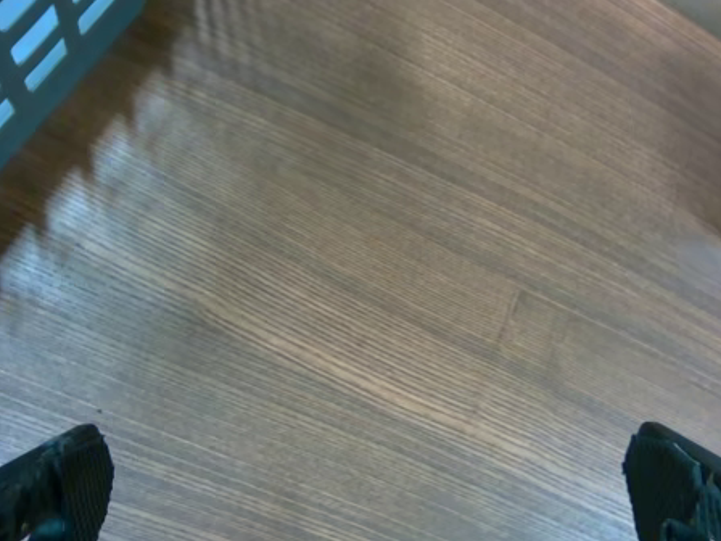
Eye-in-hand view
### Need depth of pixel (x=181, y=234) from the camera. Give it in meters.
0.280 m

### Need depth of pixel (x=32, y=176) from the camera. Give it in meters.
0.269 m

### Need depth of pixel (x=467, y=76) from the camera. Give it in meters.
0.349 m

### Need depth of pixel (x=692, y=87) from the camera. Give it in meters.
0.398 m

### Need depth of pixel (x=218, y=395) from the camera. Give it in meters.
0.266 m

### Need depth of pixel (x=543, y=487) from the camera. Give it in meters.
0.296 m

